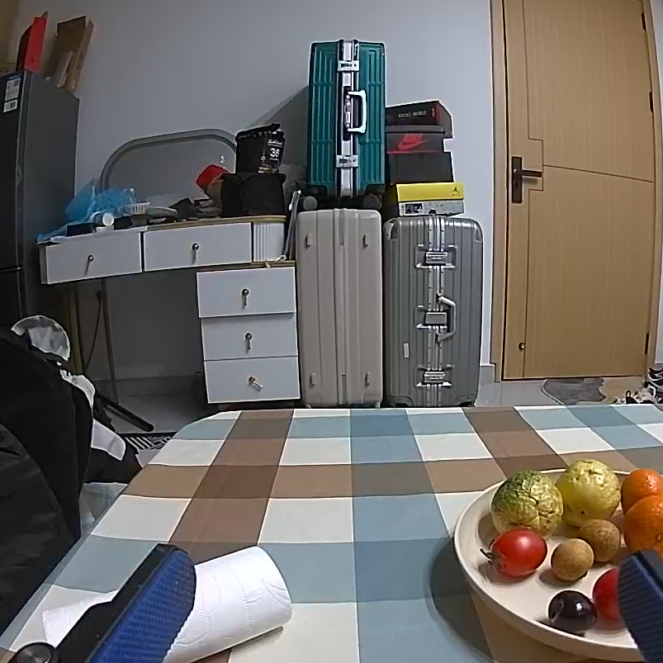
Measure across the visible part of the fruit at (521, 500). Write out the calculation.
Real size: about 4.4 cm
Opposite edges: (492, 498), (561, 505)
Apparent size = sqrt((561 - 492)^2 + (505 - 498)^2) = 69 px
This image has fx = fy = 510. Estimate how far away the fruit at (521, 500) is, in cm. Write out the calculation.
Distance from the camera = focal length * real size / apparent size = 510 * 4.4 / 69 = 32.5 cm
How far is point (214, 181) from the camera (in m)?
1.700
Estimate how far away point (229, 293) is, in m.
1.624
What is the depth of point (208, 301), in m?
1.616
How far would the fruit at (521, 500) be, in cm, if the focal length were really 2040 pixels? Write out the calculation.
Distance from the camera = focal length * real size / apparent size = 2040 * 4.4 / 69 = 130.1 cm
